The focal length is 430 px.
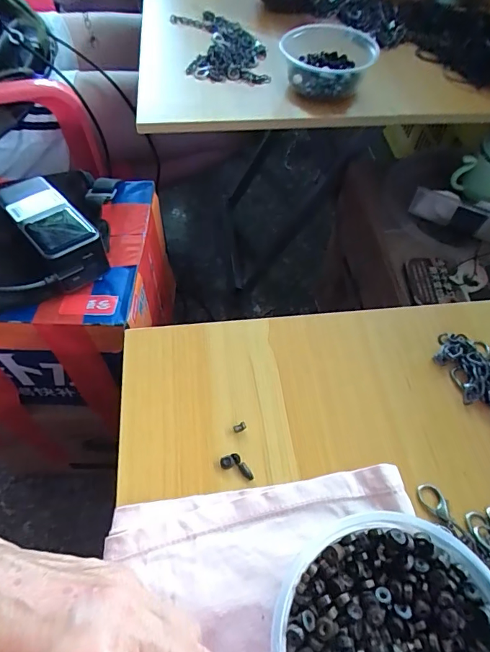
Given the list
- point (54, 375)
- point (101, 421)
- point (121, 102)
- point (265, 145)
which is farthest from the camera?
point (265, 145)

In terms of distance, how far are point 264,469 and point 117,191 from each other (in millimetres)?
360

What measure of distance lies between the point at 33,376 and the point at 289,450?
34.5cm

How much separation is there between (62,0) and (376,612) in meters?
1.467

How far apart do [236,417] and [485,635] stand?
169mm

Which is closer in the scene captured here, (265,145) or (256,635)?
(256,635)

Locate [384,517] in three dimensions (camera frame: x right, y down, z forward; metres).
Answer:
(0.070, 0.097, 0.216)

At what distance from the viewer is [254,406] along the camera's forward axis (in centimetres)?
29.7

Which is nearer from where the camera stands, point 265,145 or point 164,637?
point 164,637

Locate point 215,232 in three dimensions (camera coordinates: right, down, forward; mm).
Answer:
(-76, -238, 1086)

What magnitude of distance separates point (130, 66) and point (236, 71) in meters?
0.292

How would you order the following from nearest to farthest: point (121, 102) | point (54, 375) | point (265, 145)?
point (54, 375) < point (121, 102) < point (265, 145)

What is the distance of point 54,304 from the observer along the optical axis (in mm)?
400

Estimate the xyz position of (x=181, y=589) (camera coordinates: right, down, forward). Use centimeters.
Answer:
(-3.5, 14.3, 23.3)

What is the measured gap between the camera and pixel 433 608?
0.673ft

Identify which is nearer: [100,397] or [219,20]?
[100,397]

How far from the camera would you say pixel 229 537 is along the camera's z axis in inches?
9.80

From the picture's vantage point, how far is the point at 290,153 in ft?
3.739

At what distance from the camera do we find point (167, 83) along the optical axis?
0.669 m

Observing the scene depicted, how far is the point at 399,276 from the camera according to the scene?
1.883 ft

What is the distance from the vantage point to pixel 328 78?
19.32 inches

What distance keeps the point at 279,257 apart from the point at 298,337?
791 mm

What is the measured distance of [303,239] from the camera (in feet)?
3.498
